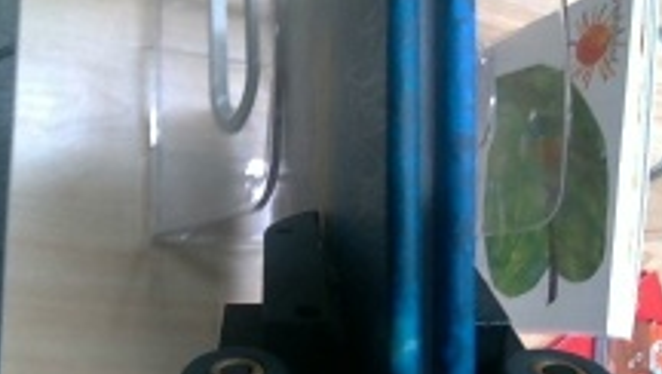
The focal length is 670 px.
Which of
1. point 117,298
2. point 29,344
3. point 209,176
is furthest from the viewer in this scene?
point 209,176

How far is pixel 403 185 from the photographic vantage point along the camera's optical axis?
6.8 cm

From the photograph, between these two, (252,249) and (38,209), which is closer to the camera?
(38,209)

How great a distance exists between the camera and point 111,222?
0.328m

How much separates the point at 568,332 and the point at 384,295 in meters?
0.293

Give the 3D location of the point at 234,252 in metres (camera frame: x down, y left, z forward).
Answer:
(0.036, 0.053, 0.360)

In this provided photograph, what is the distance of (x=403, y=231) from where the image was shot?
68mm

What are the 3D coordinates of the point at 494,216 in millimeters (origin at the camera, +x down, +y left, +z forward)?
(18, -96, 401)

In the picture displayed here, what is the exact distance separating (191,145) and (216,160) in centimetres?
1.6

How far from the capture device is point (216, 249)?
355mm

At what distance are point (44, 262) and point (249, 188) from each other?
11.5 centimetres

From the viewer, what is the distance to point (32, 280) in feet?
1.003

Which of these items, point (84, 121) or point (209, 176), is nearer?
point (84, 121)

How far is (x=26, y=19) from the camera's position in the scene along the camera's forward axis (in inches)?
12.67

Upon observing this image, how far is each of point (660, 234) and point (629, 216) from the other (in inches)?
9.68

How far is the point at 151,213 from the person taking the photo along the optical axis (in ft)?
1.111

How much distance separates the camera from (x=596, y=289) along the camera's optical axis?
1.059 ft

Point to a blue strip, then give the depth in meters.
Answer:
[427,200], 0.068 meters
